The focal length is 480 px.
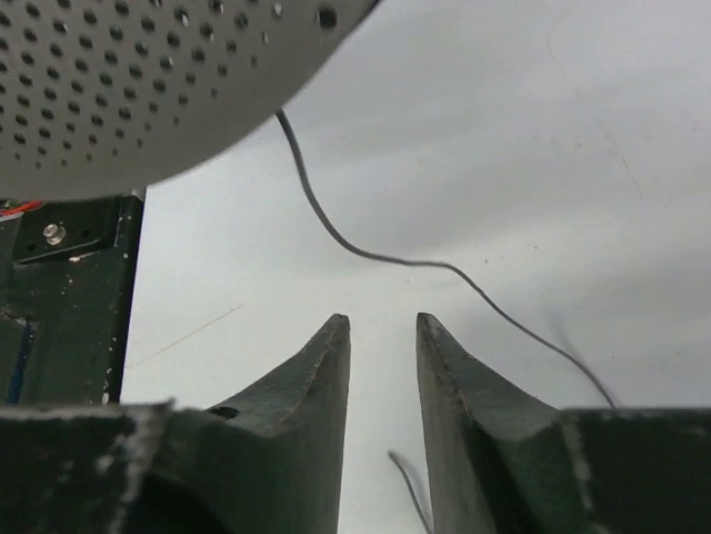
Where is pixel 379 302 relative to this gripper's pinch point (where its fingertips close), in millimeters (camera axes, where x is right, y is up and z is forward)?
(5, -2, 117)

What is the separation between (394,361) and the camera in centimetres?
24.8

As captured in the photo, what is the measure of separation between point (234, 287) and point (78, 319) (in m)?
0.103

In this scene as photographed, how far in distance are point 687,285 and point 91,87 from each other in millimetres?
262

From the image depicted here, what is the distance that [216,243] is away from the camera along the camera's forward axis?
316 mm

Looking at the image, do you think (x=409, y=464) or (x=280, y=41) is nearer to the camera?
(x=280, y=41)

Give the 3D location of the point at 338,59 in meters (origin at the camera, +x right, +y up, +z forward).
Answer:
(-0.013, 0.163, 0.378)

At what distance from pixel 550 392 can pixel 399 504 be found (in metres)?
0.088

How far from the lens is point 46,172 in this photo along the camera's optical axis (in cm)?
10.8

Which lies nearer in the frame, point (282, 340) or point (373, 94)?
point (282, 340)

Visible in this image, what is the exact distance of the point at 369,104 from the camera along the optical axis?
0.346 m

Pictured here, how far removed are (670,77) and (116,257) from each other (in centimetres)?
38.2

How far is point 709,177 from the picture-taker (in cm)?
25.7

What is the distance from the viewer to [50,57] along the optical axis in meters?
0.091

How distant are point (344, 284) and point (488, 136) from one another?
13.6 centimetres

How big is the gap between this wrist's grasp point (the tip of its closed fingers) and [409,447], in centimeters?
10.4

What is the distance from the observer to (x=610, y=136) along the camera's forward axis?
285 mm

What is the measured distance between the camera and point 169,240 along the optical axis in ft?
1.068

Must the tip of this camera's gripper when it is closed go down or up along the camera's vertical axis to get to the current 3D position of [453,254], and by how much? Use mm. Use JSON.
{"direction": "up", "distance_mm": 25}

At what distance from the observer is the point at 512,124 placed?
307 millimetres

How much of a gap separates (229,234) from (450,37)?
0.224m

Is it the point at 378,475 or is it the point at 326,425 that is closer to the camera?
the point at 326,425

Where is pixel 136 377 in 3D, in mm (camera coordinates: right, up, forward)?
(-126, -64, 281)

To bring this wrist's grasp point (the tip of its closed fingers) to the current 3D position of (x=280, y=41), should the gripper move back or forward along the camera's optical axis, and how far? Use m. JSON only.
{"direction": "back", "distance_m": 0.064}

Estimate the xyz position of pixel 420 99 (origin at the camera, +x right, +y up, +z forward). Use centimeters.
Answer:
(4.6, 11.9, 33.7)

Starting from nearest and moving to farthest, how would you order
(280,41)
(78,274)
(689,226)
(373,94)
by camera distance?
(280,41) < (689,226) < (78,274) < (373,94)

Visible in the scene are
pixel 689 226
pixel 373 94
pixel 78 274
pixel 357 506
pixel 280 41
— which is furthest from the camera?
pixel 373 94
